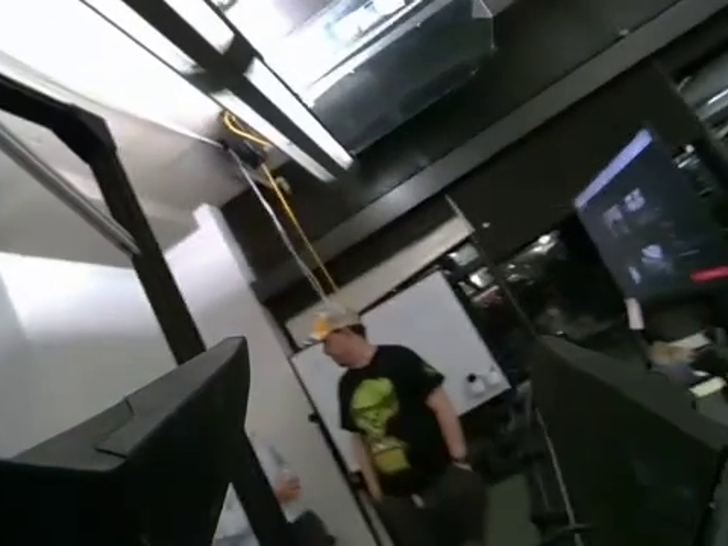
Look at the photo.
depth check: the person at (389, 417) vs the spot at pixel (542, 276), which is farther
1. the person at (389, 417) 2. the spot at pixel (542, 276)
2
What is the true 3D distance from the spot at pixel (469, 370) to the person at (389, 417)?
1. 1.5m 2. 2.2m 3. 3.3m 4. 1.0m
4
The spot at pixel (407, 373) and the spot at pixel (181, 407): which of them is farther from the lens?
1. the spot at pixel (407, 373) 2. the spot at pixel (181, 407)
1
